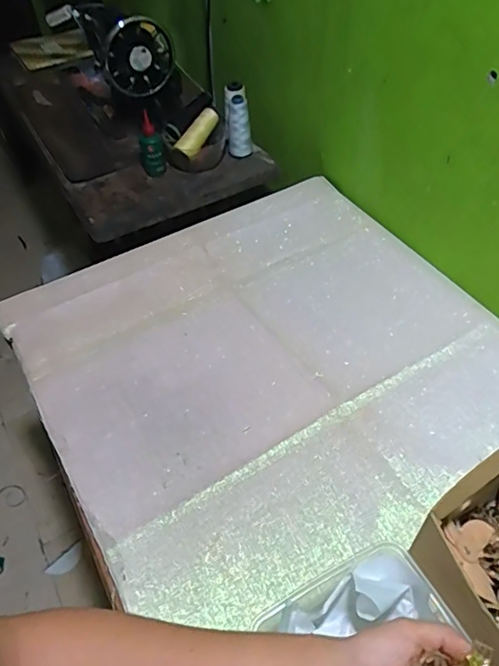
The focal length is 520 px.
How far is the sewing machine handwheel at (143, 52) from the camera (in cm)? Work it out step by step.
Edges: (139, 15), (139, 98)
Actual size ~ 15.4 cm
Apparent size = 98 - 15 = 83 px
Distance from the camera = focal length * actual size / apparent size = 520 * 15.4 / 83 = 96.5 cm
